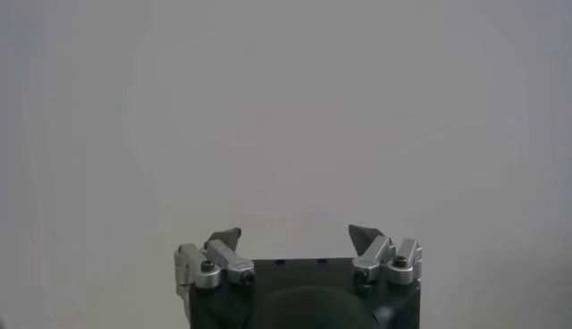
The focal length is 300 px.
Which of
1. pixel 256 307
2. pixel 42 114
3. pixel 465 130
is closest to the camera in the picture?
pixel 256 307

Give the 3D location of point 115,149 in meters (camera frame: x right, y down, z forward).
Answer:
(-0.208, -0.024, 0.354)

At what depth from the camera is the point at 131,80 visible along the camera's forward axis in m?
0.345

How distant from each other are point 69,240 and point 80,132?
0.447ft

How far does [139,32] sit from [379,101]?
11.89 inches

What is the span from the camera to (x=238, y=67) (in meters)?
0.357

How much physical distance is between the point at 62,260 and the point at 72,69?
234 millimetres

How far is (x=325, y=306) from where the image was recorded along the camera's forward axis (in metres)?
0.129

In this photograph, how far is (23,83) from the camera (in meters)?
0.329

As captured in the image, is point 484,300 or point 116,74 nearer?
point 116,74

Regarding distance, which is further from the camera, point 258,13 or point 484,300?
point 484,300

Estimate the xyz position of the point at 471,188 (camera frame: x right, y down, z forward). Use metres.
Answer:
(0.259, 0.026, 0.413)

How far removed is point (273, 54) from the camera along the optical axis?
36.0 centimetres

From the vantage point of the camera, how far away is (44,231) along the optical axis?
35.8 centimetres

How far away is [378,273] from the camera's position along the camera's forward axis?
0.517ft

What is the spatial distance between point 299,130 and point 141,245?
24.9 cm

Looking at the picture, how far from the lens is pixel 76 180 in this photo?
0.355m

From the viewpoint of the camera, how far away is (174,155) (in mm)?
362

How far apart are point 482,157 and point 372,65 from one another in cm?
20.4

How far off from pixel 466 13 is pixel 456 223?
0.281m

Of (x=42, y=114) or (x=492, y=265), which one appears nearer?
(x=42, y=114)

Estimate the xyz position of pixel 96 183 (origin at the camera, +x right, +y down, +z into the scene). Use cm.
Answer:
(-23.5, 1.7, 35.8)

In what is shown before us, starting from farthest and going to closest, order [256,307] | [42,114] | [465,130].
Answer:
[465,130] > [42,114] > [256,307]
